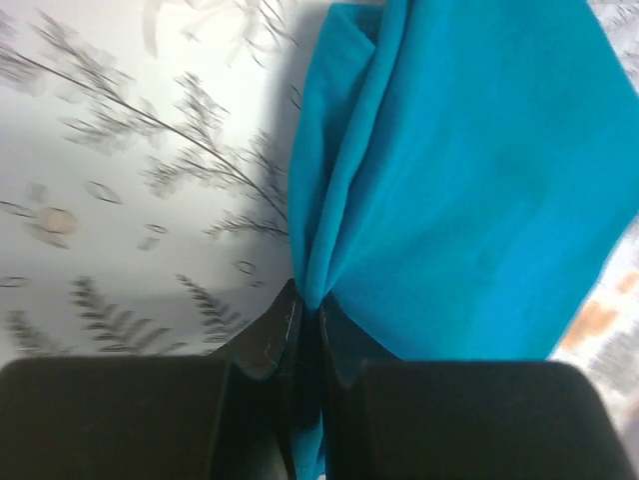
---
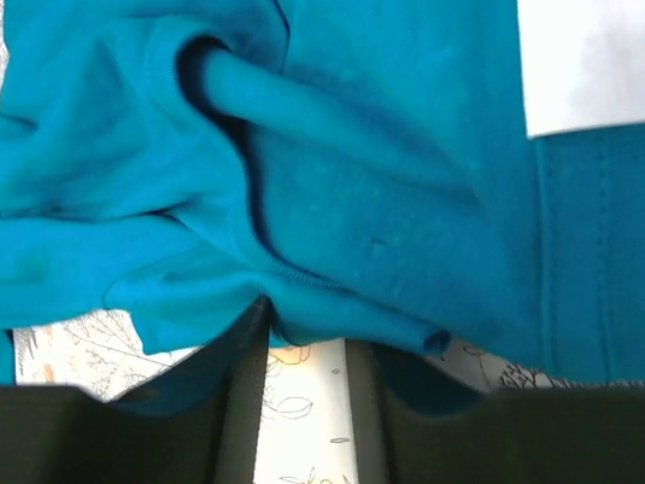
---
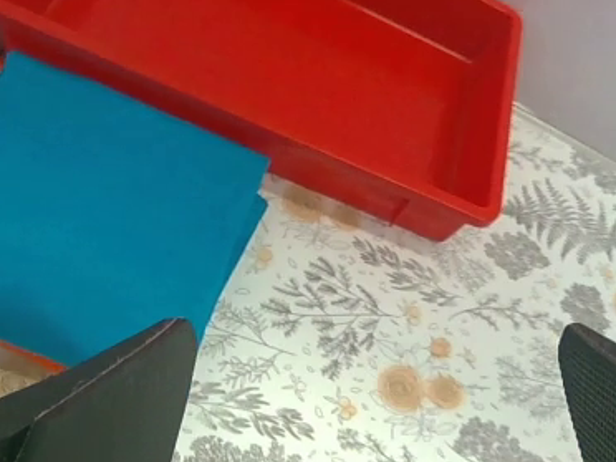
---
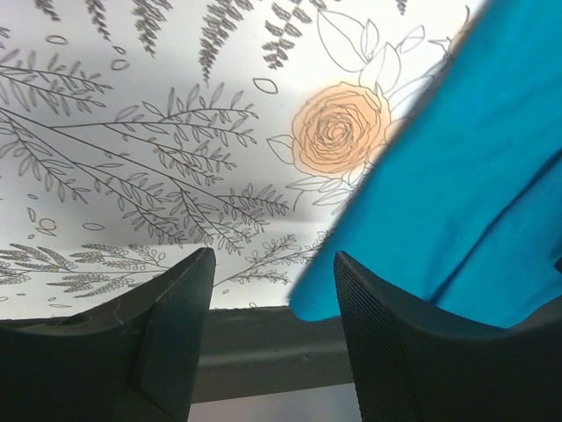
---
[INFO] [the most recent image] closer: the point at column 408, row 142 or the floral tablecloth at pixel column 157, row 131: floral tablecloth at pixel column 157, row 131
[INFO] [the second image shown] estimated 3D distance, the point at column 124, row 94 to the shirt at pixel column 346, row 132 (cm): 12.9
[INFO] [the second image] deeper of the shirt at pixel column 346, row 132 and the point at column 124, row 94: point at column 124, row 94
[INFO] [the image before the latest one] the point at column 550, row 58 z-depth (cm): 70.6
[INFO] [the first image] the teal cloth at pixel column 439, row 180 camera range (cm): 15.3
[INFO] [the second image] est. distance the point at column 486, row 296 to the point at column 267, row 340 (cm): 6.0
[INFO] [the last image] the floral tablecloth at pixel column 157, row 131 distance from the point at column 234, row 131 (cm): 2.7
